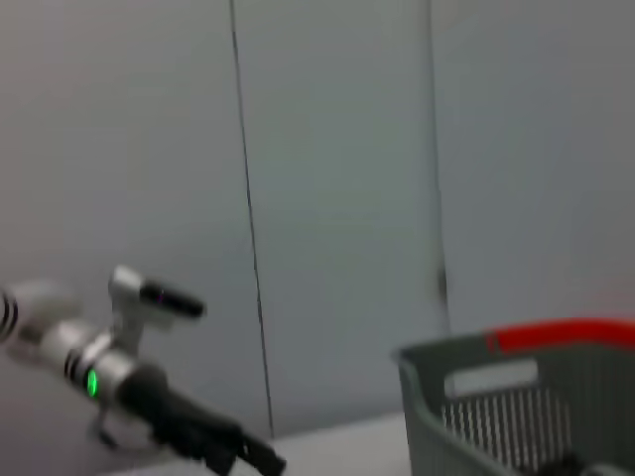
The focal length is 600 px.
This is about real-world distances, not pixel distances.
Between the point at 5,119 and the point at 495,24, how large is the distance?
0.730m

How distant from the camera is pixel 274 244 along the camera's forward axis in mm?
921

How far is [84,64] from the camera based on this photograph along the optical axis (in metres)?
0.856

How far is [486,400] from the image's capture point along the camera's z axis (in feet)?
2.047

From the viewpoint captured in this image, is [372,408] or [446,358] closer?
[446,358]

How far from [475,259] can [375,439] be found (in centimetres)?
31.0

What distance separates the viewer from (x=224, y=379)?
3.037 feet

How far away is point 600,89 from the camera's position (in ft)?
3.115

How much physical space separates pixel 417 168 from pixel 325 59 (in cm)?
21.7

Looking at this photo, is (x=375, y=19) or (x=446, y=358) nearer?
(x=446, y=358)

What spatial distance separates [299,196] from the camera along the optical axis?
921 mm

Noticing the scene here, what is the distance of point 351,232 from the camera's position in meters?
0.939

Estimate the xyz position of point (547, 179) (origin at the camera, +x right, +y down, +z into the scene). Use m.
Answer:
(0.346, -0.094, 0.940)

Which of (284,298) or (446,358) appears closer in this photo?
(446,358)

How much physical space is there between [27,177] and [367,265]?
512mm

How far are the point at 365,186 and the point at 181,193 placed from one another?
0.281 m

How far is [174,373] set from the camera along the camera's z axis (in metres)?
0.912

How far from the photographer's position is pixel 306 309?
93.7cm

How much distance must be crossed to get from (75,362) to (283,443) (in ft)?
1.181

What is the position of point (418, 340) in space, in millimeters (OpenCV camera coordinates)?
(151, 162, 969)

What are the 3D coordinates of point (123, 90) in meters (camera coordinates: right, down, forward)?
(-0.288, -0.214, 0.868)
